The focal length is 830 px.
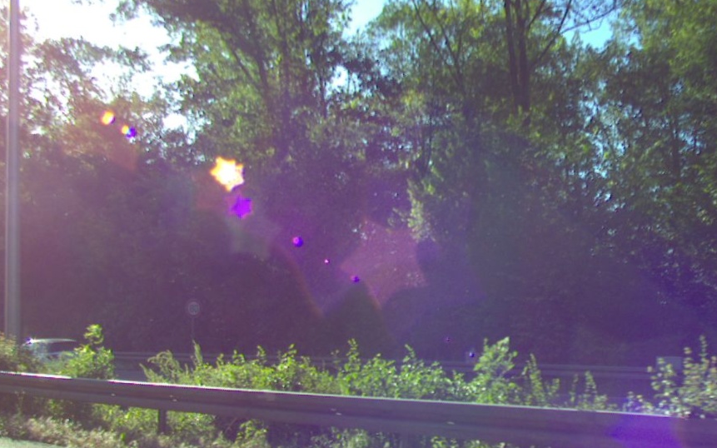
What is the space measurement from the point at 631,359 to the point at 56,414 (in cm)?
1693

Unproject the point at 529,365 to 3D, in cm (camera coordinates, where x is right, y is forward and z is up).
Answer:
(533, 2529, -427)

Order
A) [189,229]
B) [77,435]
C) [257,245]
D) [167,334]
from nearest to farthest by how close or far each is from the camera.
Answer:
[77,435]
[257,245]
[189,229]
[167,334]

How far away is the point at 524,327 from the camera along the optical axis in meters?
25.8

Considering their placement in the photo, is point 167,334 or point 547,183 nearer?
point 547,183

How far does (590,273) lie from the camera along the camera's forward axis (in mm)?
25202

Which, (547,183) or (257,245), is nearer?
(547,183)

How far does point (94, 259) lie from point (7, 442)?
106ft

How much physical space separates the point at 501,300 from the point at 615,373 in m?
5.93

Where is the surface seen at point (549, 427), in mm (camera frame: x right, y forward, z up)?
(1498, 6325, -1551)

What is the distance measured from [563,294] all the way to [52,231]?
97.2ft

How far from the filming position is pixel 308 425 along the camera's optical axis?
26.3 ft

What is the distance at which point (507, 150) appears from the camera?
2819 cm

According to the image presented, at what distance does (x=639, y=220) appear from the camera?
23.8 m

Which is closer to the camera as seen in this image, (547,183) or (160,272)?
(547,183)

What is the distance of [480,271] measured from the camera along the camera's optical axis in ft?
88.0

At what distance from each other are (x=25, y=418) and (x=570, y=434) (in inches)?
352

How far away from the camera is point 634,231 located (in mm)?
29072

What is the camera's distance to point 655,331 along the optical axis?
81.3ft

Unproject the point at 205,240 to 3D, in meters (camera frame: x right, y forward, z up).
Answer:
(-6.61, 36.86, -0.74)

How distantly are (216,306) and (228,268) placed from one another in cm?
645

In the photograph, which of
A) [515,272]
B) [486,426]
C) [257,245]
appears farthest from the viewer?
[257,245]

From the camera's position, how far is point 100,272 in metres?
41.7
